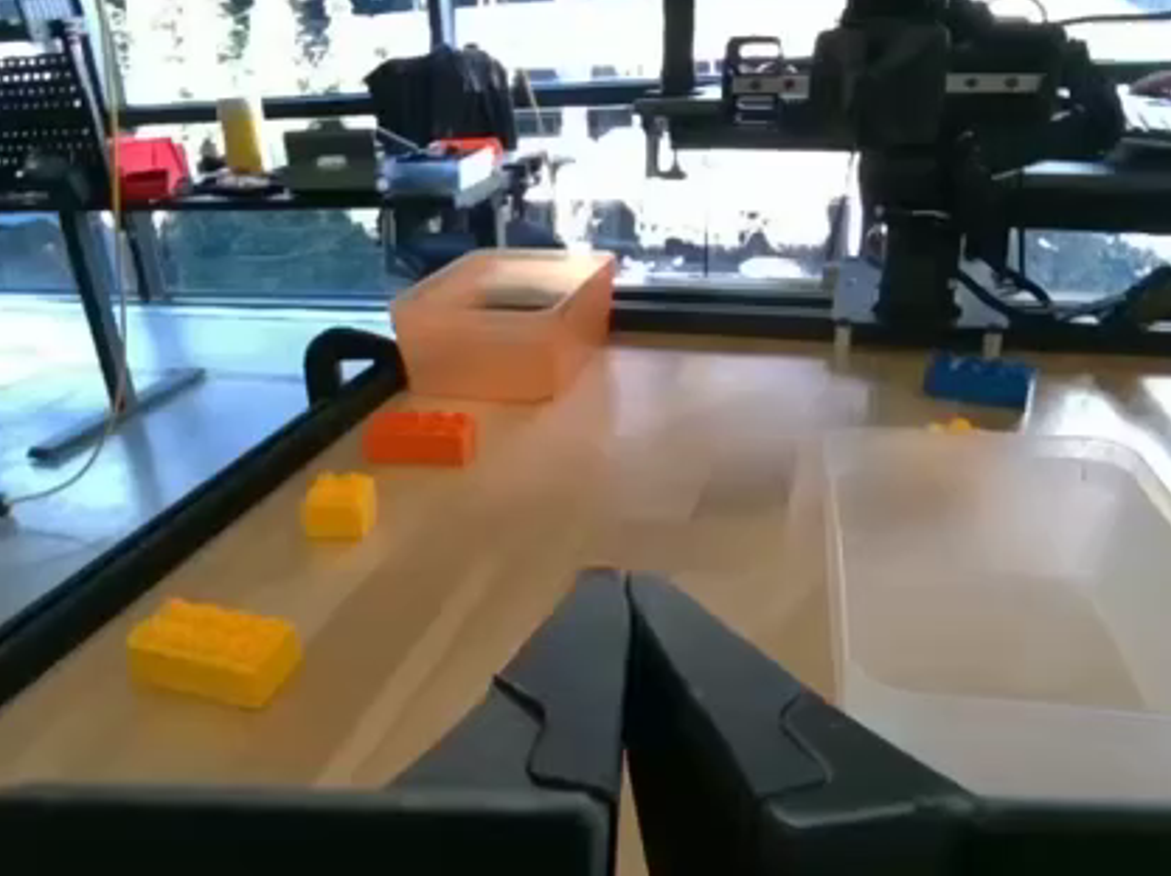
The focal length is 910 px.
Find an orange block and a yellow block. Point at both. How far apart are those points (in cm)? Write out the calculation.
Orange block: at (408, 436), depth ≈ 56.6 cm
Yellow block: at (209, 652), depth ≈ 36.3 cm
Difference across the image ≈ 10.5 cm
Depth difference = 56.6 - 36.3 = 20.3 cm
Distance = sqrt(difference across the image^2 + depth difference^2) = sqrt(10.5^2 + 20.3^2) = 22.9 cm
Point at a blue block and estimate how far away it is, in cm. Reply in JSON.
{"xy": [975, 380], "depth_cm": 60.9}
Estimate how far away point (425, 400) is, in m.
0.668
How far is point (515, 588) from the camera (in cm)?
42.5
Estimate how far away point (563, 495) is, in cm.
51.2
